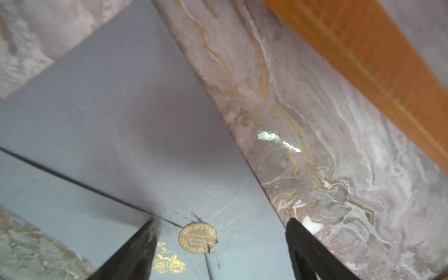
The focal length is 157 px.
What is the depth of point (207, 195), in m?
0.095
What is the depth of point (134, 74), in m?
0.068
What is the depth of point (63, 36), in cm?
6.0
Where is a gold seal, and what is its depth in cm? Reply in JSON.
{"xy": [197, 238], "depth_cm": 10.6}
